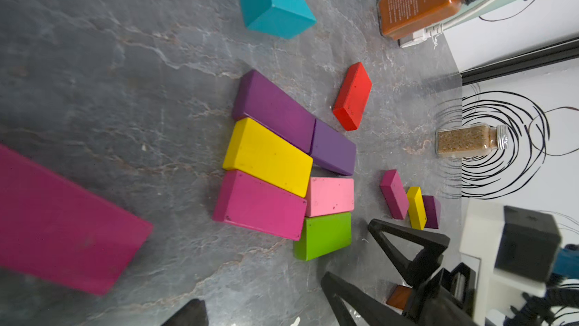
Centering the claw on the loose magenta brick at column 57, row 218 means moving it 8.9 centimetres left and 4.0 centimetres up.
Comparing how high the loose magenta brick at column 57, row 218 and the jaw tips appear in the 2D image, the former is higher.
